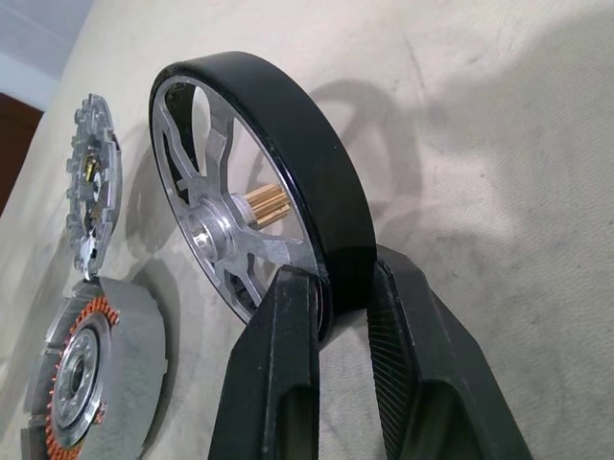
Depth of the surface at x=546, y=287 from the viewer (millimetres)? Format: JSON
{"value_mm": 88}
i need the depth for the surface at x=558, y=347
I need it in millimetres. Format: JSON
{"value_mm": 83}
Work out how far the surface at x=215, y=204 is from the camera's viewpoint. I need it in millimetres. Format: JSON
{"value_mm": 125}
If I'm looking through this camera, how far away is the surface at x=488, y=72 (millimetres)? Format: JSON
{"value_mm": 112}
